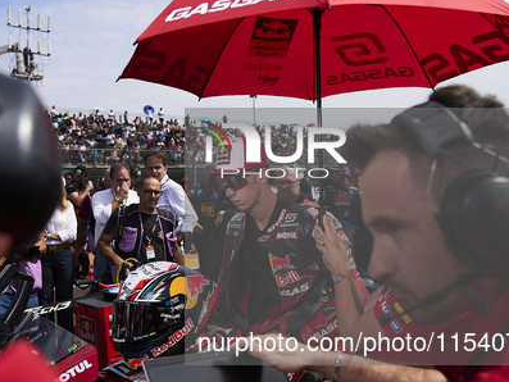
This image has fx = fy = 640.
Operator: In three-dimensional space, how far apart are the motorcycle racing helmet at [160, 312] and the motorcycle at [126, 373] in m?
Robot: 0.2 m
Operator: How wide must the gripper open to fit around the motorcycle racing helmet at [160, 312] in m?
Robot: 0.3 m
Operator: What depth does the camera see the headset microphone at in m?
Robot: 0.9 m
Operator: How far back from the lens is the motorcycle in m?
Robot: 1.8 m
